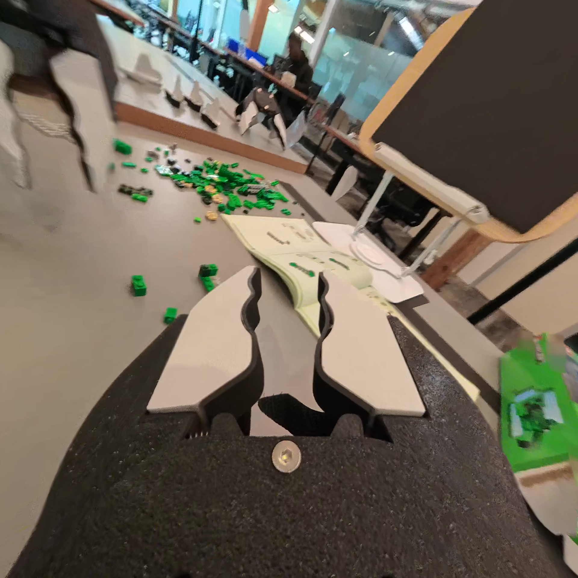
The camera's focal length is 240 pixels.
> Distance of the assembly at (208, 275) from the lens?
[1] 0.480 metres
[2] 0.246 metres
[2]
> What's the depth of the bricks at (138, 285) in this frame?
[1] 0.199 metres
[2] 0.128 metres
[1]
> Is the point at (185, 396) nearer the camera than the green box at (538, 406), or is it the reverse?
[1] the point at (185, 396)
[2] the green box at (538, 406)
[1]
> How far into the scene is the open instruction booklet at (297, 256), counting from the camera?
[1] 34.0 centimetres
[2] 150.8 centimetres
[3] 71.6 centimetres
[1]
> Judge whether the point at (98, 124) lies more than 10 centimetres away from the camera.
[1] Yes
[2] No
[1]
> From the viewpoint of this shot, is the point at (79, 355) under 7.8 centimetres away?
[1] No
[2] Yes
[1]
